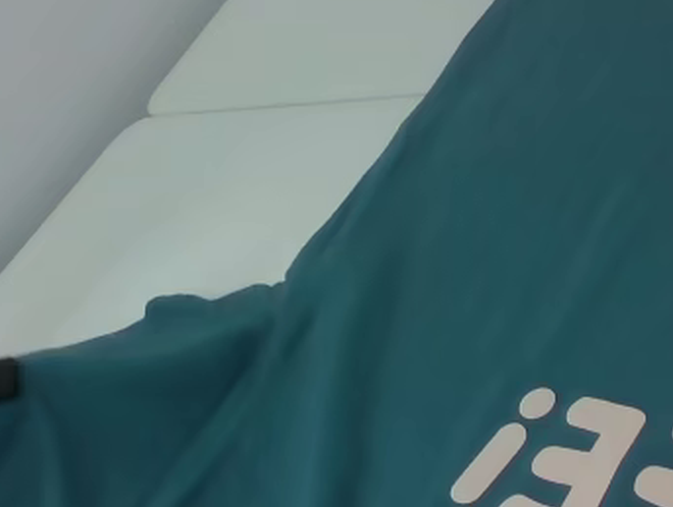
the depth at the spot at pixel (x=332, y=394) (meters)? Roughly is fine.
Roughly 0.49 m.
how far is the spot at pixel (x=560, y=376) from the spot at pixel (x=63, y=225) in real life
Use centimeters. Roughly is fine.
Estimated: 49 cm.
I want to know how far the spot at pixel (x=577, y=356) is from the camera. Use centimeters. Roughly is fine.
Estimated at 43 cm.
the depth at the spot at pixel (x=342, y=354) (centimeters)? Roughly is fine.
Somewhere near 50 cm.
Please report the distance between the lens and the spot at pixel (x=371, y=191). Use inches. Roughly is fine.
The depth is 23 in.
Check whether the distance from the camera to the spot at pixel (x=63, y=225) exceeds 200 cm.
no
